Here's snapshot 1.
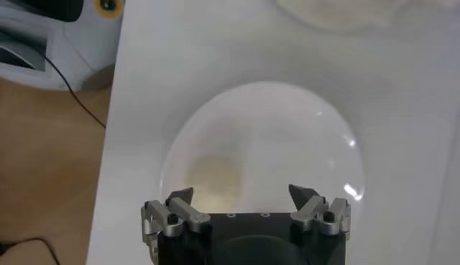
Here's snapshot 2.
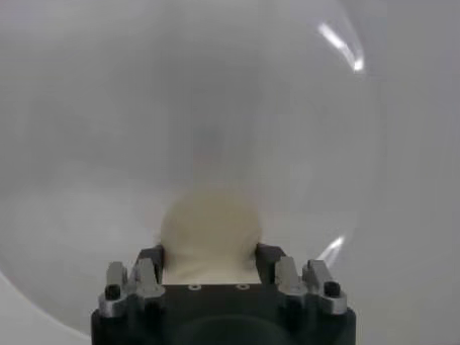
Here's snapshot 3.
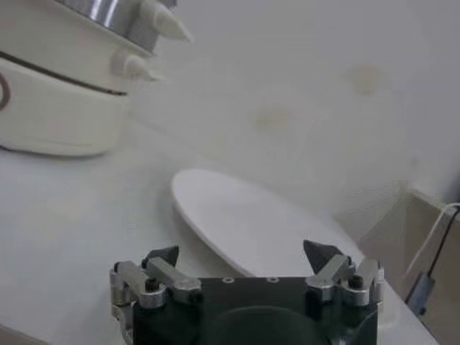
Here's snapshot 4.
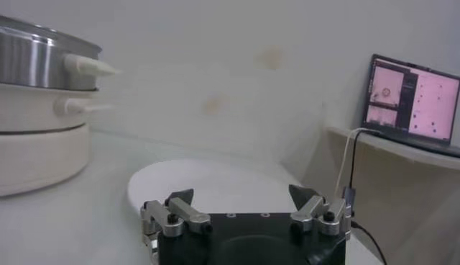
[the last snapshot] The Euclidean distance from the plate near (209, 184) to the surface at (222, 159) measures 24.6 centimeters.
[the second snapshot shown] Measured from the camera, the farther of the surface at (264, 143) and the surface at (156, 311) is the surface at (264, 143).
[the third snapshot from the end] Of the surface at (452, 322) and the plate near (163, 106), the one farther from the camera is the surface at (452, 322).
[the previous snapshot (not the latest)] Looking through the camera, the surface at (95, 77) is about 32.6 centimeters away.
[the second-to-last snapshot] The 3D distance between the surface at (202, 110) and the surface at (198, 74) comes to 8.1 centimeters.
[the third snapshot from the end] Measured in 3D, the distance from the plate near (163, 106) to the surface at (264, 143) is 8.8 centimeters.
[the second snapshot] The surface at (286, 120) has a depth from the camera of 28.3 centimeters.
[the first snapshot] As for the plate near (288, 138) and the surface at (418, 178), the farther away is the surface at (418, 178).
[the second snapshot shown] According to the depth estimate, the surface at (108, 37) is 22.5 centimeters from the camera.
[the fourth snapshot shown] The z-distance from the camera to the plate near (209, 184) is 48.2 centimeters.
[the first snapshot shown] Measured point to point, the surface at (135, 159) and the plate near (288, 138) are 22.6 centimeters apart.
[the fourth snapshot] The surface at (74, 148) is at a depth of 38.1 centimeters.
